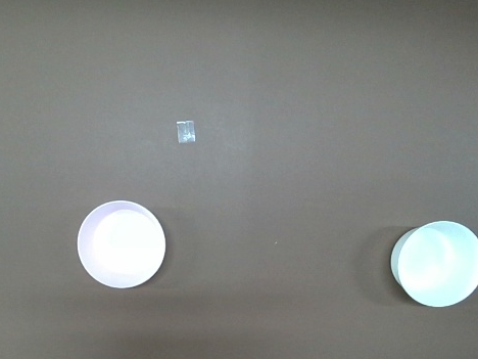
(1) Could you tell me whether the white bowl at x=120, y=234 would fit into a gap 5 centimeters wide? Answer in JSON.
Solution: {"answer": false}
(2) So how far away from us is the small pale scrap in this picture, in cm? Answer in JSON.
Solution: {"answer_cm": 54.6}
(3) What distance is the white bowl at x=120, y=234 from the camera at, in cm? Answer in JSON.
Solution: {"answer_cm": 55.9}
